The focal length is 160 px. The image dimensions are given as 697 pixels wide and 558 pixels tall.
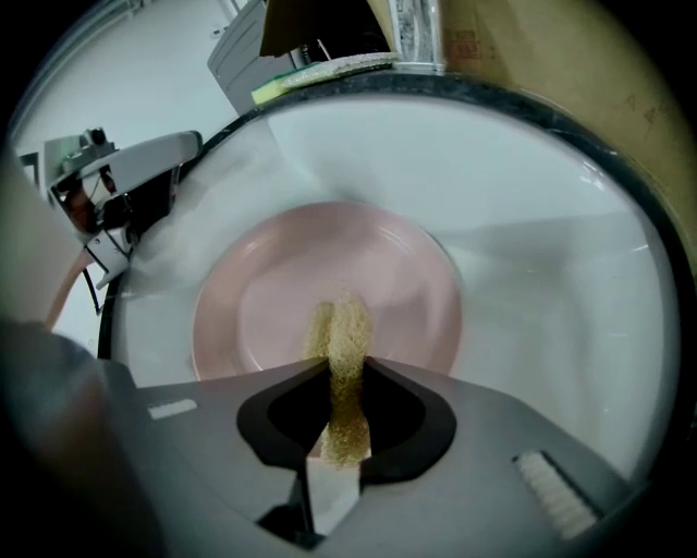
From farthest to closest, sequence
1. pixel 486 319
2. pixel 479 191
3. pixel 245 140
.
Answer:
pixel 245 140
pixel 486 319
pixel 479 191

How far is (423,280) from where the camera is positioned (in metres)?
0.159

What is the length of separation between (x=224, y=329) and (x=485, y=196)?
11.17 inches

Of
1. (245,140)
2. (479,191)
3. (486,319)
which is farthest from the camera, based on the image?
(245,140)

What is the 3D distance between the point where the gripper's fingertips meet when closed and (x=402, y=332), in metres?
0.080

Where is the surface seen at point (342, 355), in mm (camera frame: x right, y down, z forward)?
(-5, 47, 91)

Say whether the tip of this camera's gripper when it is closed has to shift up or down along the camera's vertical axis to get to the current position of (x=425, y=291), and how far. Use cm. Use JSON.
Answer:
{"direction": "up", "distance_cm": 3.6}

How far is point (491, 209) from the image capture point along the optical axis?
0.102 metres

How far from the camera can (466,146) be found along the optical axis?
83 millimetres

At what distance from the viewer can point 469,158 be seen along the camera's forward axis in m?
0.088

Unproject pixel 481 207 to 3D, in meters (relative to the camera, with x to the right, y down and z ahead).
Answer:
(0.106, -0.055, 0.107)

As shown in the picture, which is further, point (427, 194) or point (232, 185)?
point (232, 185)

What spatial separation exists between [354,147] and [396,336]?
0.657 feet

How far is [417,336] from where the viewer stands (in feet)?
0.505

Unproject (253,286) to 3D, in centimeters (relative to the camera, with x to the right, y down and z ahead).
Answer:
(-11.4, 1.3, 17.6)

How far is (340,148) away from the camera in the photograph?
0.512ft

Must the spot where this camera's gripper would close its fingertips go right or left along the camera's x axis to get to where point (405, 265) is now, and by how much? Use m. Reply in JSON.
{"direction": "right", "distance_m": 0.065}

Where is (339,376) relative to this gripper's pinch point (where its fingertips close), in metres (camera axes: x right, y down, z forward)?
(0.000, 0.006, -0.019)

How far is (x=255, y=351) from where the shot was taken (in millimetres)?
156

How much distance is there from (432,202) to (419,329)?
0.125 m

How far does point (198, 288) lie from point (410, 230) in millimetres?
276

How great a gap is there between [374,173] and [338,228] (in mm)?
75

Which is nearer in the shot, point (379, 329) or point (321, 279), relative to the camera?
point (379, 329)

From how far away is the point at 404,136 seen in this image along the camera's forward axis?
0.107 m

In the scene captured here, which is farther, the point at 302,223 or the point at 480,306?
the point at 302,223

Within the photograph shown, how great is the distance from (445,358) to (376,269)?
0.385 ft

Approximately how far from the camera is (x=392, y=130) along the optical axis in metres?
0.109
